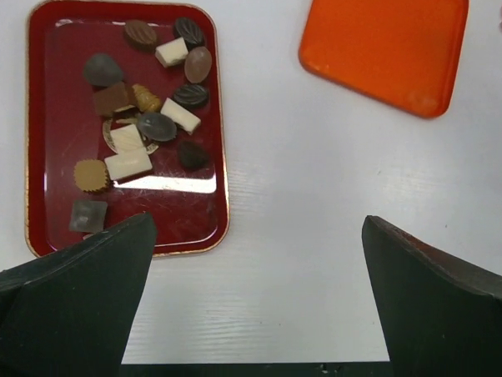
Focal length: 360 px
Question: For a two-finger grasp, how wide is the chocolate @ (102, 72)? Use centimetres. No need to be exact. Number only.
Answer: 3

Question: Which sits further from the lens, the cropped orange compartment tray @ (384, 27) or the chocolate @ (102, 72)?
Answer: cropped orange compartment tray

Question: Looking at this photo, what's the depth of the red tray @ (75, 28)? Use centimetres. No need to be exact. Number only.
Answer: 34

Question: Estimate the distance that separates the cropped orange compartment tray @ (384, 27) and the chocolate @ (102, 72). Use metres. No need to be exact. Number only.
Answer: 0.31

